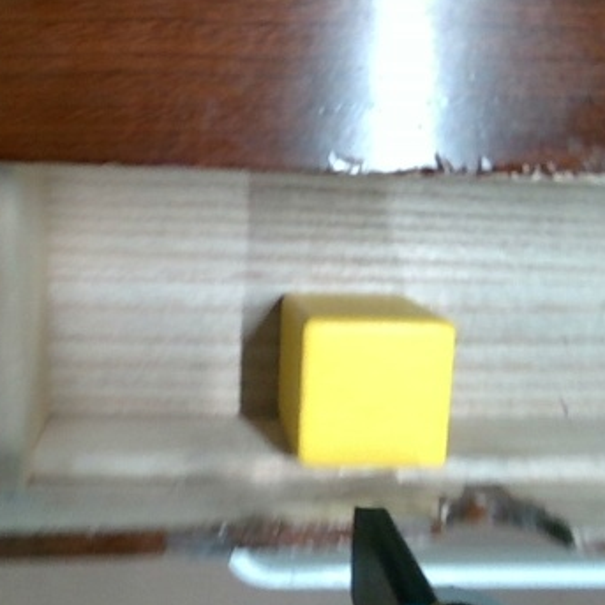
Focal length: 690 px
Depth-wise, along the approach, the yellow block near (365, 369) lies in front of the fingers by 5.4 cm.
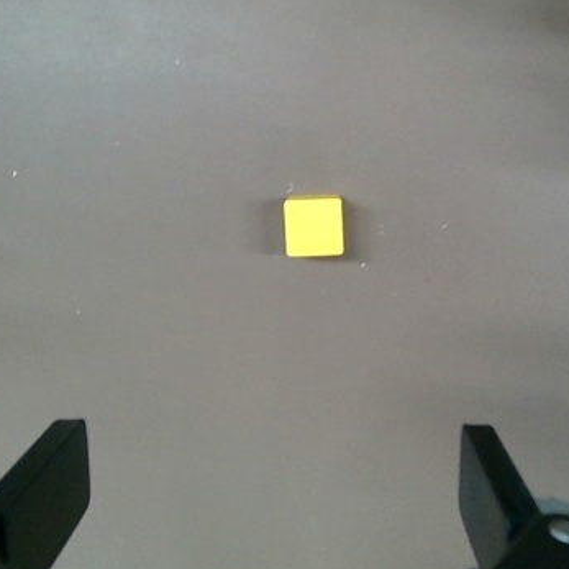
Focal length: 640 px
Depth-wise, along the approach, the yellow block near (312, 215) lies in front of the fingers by 39.5 cm.
